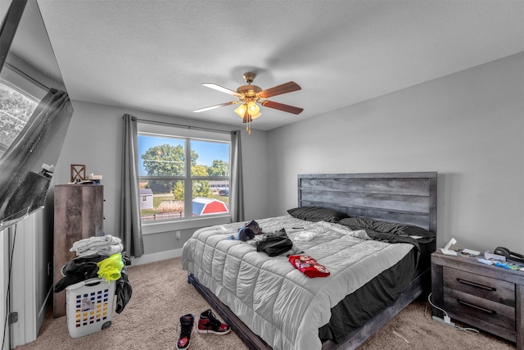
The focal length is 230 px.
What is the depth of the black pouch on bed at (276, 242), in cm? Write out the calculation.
Edge pixels: (256, 251), (290, 238)
Real span ≈ 32.2 cm
Span in the image = √((290 − 256)² + (251 − 238)²) = 36 px
Distance = focal length × real span / span in the image = 230 × 32.2 / 36 = 205.7 cm
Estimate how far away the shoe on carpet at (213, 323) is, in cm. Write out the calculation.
Edge pixels: (197, 327), (230, 328)
Real span ≈ 28.8 cm
Span in the image = √((230 − 197)² + (328 − 327)²) = 33 px
Distance = focal length × real span / span in the image = 230 × 28.8 / 33 = 200.7 cm
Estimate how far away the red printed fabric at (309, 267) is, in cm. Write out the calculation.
Edge pixels: (292, 254), (324, 277)
Real span ≈ 28.3 cm
Span in the image = √((324 − 292)² + (277 − 254)²) = 39 px
Distance = focal length × real span / span in the image = 230 × 28.3 / 39 = 166.9 cm
